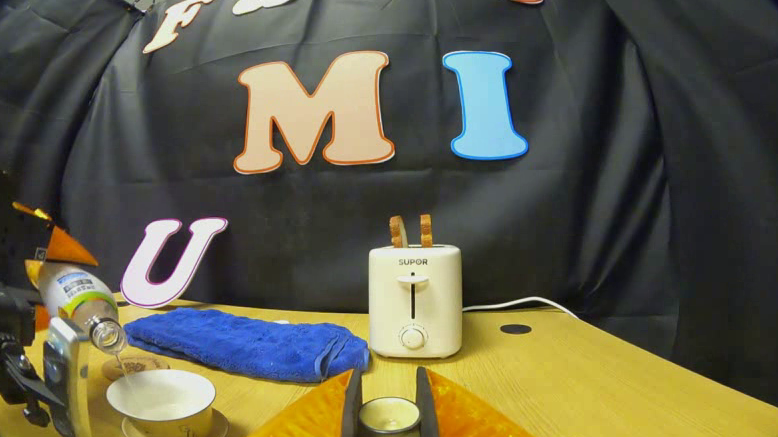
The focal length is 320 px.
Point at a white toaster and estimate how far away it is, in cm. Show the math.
Position in the image: (416, 272)
Edge pixels: (369, 302), (461, 301)
Size in pixels = sqrt((461 - 369)^2 + (302 - 301)^2) = 92 px
Actual size: about 12.7 cm
Distance from the camera = focal length * actual size / size in pixels = 320 * 12.7 / 92 = 44.2 cm
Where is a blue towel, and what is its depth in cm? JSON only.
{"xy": [283, 352], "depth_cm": 37.3}
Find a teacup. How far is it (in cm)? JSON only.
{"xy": [163, 399], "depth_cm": 17.6}
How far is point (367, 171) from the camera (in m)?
0.691
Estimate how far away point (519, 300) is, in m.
0.640
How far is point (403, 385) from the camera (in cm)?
34.2
